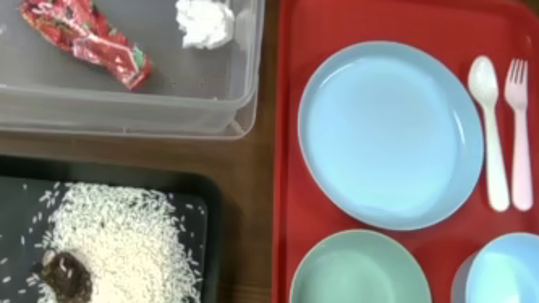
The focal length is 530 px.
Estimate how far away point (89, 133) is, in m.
0.459
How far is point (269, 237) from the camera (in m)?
0.467
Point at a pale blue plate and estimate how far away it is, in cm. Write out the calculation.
Location: (389, 125)
Edges: (390, 42), (390, 229)
Apparent size = 229 - 42 = 187 px
Real size ≈ 18.3 cm
Distance from the camera = focal length * real size / apparent size = 530 * 18.3 / 187 = 51.9 cm
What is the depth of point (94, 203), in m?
0.445
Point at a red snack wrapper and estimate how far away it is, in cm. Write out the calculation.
Location: (62, 15)
Edges: (71, 53), (104, 19)
Apparent size = sqrt((104 - 71)^2 + (53 - 19)^2) = 47 px
Real size ≈ 4.3 cm
Distance from the camera = focal length * real size / apparent size = 530 * 4.3 / 47 = 48.5 cm
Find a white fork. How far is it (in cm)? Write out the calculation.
Location: (515, 88)
Edges: (515, 59), (522, 209)
Apparent size = sqrt((522 - 515)^2 + (209 - 59)^2) = 150 px
Real size ≈ 15.9 cm
Distance from the camera = focal length * real size / apparent size = 530 * 15.9 / 150 = 56.2 cm
